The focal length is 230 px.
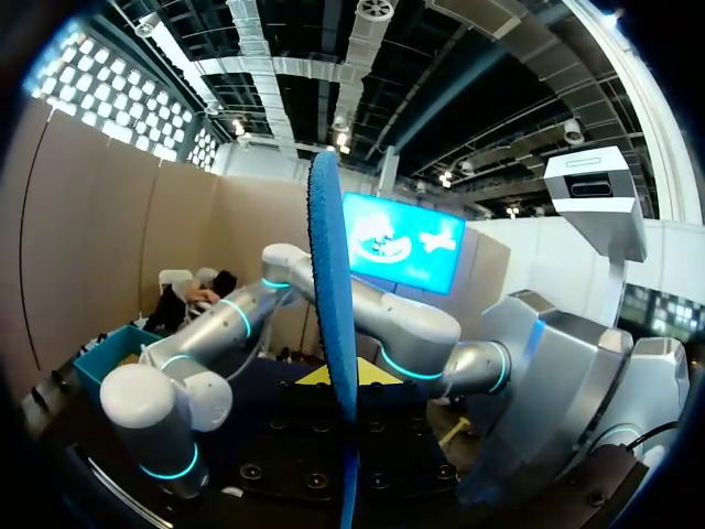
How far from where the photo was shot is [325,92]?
161.39 inches

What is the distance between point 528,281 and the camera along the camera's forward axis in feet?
7.640

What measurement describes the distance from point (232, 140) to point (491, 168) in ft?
26.922

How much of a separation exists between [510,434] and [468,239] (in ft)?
7.343

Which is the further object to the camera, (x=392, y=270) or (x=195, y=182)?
(x=195, y=182)

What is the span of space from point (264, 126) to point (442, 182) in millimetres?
5955

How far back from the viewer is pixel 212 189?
7.624 ft

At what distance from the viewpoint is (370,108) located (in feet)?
15.396

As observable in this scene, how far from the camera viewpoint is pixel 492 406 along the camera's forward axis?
0.403m

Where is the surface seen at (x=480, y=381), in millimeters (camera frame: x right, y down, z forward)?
(264, 227, 380)

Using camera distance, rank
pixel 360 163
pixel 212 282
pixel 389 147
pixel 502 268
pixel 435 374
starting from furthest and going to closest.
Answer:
pixel 360 163
pixel 389 147
pixel 502 268
pixel 212 282
pixel 435 374

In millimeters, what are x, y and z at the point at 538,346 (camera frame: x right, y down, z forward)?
(354, 144, 316)

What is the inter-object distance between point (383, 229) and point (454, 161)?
212.84 inches

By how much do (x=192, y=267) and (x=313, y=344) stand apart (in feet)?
5.608

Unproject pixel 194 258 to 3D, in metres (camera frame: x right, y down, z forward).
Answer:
(-1.854, -0.139, 2.317)

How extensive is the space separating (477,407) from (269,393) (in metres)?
0.742

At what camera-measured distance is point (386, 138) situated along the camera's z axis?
570.1 centimetres

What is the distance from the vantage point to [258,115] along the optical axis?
202.66 inches

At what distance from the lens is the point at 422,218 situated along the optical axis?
1796 millimetres

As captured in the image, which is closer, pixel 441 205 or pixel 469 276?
pixel 469 276

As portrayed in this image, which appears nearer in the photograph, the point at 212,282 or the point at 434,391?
the point at 434,391

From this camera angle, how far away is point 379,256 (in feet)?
6.230

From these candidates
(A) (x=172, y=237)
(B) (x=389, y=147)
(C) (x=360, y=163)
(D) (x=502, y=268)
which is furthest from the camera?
(C) (x=360, y=163)
